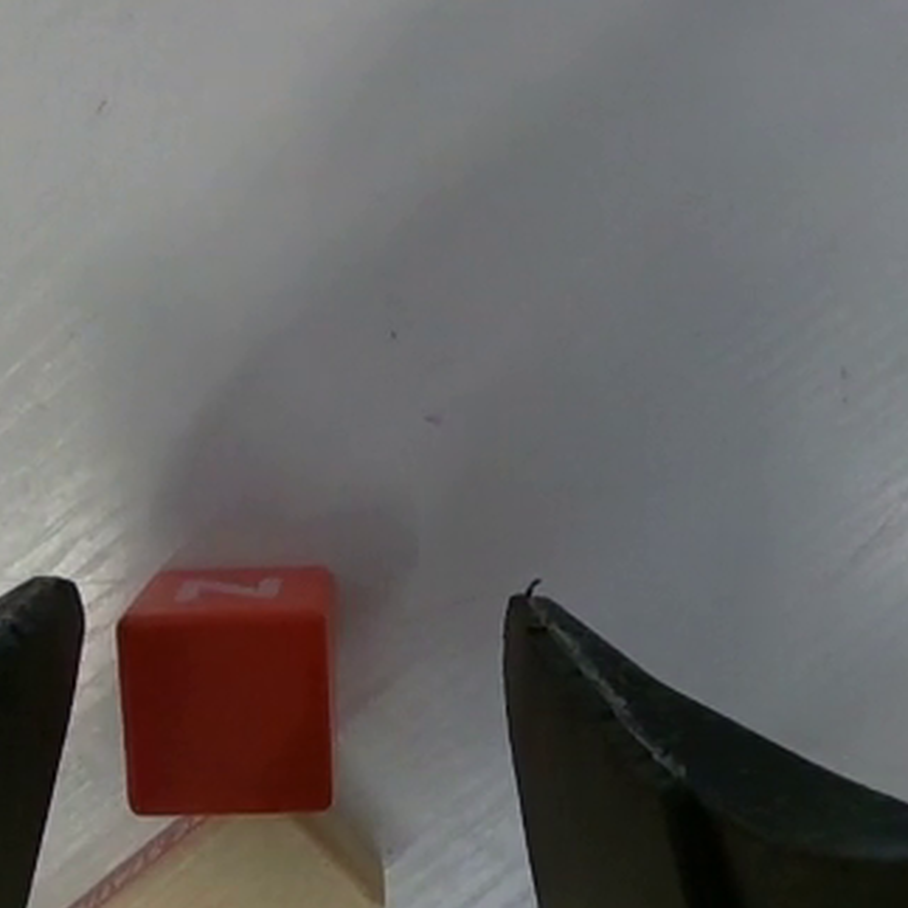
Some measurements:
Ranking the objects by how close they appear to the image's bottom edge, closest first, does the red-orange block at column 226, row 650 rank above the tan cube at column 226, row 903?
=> No.
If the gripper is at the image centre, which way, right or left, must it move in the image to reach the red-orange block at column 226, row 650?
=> Left.
